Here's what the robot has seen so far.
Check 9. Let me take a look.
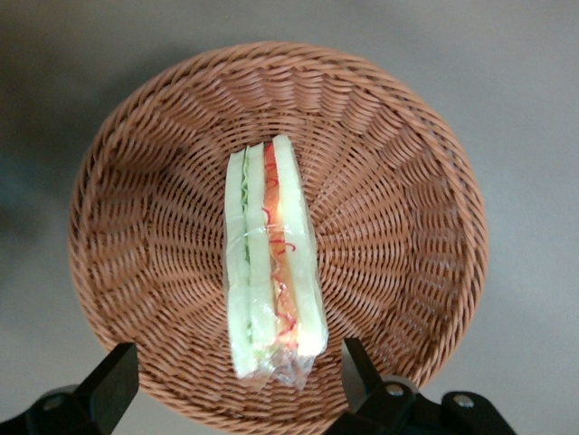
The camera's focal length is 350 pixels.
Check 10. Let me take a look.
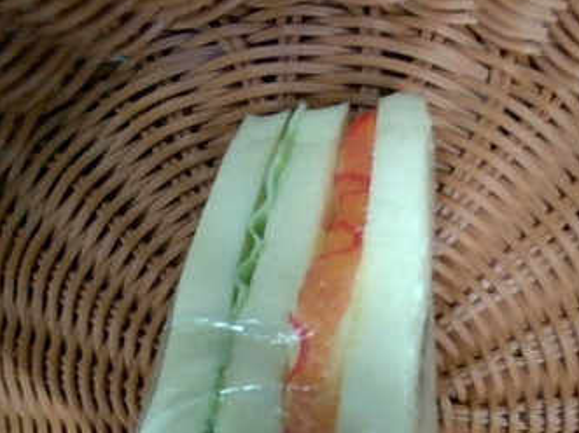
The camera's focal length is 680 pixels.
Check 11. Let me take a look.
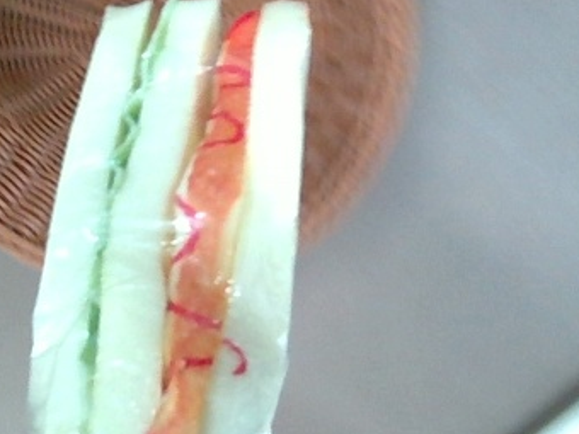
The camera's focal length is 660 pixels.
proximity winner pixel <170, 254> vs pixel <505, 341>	pixel <170, 254>
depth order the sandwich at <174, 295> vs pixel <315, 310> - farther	pixel <315, 310>
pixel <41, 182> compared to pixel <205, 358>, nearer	pixel <205, 358>
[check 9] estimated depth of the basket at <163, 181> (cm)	27
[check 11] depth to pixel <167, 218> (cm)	12
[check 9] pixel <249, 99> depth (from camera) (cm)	25
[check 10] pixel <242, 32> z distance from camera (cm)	18
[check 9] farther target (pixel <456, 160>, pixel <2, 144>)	pixel <2, 144>
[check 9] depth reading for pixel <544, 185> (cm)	28
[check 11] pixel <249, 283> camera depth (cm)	11
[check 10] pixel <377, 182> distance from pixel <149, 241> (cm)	8
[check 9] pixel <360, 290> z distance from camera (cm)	29
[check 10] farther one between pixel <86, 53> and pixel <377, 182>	pixel <86, 53>
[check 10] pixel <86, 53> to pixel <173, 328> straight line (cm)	8
